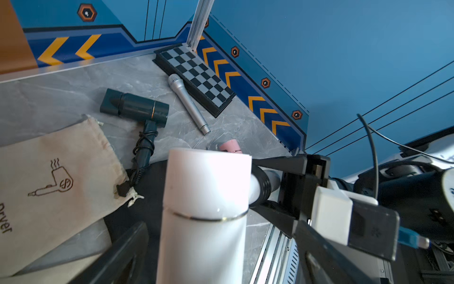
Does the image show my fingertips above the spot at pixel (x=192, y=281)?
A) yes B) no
A
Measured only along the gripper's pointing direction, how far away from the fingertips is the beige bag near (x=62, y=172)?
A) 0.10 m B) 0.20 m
B
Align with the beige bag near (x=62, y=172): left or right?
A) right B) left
B
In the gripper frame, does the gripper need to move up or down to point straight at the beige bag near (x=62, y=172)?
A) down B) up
A
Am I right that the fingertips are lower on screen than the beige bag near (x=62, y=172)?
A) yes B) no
A
